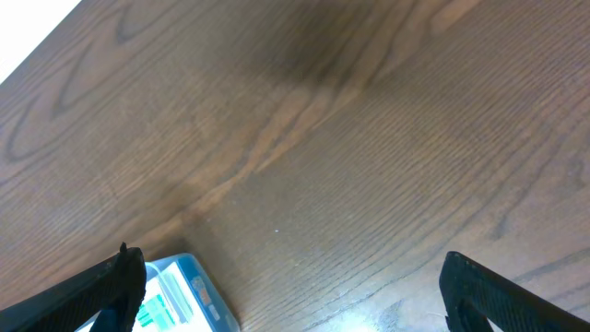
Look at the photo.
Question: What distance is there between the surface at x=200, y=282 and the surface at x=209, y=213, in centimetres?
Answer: Approximately 7.2 cm

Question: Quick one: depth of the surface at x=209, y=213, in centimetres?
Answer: Approximately 33.3 cm

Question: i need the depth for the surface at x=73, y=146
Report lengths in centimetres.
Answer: Approximately 39.2 cm

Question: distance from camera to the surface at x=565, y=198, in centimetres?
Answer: Approximately 24.6 cm

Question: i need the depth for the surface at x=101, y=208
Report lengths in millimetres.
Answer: Approximately 373 mm

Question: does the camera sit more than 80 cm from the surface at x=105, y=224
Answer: No

